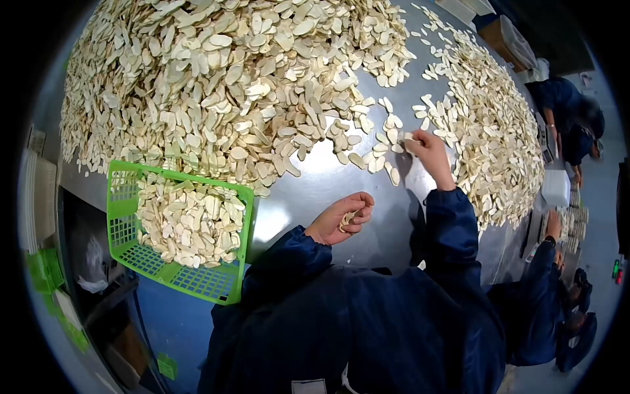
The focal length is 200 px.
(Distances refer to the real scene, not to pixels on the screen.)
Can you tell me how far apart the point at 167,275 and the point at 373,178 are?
18.61 inches

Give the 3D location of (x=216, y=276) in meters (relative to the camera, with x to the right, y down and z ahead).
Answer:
(-0.226, 0.140, 0.359)

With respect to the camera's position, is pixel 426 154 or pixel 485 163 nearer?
pixel 426 154

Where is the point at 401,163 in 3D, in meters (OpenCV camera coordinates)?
(0.168, -0.102, 0.420)

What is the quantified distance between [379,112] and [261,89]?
0.260 metres

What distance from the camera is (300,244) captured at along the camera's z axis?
0.351 meters

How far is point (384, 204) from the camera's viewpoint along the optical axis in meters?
0.425

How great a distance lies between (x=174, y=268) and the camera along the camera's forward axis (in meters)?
0.323

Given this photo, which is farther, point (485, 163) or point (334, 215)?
point (485, 163)

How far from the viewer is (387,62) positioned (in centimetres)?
36.9

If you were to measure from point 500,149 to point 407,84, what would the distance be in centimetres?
33.3

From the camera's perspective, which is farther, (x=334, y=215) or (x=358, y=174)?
(x=358, y=174)

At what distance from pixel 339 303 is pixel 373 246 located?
22.7cm

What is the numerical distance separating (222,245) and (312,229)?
18.1 cm

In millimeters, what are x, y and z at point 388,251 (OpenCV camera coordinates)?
(142, 97, 438)

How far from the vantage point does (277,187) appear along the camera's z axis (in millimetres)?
385

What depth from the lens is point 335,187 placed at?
15.81 inches

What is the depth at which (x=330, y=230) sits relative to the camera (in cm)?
36.5

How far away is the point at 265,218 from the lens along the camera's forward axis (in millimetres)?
388

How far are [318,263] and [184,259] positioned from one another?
0.903ft

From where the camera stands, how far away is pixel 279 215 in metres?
0.391
